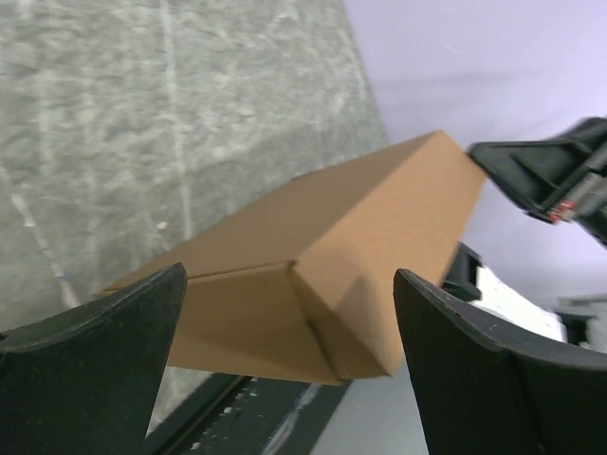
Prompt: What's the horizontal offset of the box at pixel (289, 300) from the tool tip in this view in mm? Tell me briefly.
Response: Close to 1 mm right.

